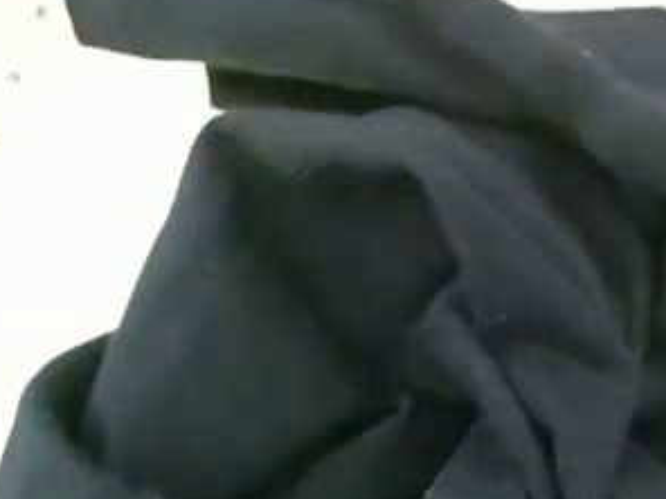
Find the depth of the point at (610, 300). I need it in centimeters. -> around 10.8 centimeters
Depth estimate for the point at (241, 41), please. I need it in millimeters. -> around 133 millimeters
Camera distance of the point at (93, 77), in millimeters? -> around 281 millimeters
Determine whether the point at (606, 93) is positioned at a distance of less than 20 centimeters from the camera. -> yes
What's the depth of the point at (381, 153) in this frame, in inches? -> around 4.6 inches
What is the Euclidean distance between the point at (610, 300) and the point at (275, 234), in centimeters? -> around 5.6 centimeters
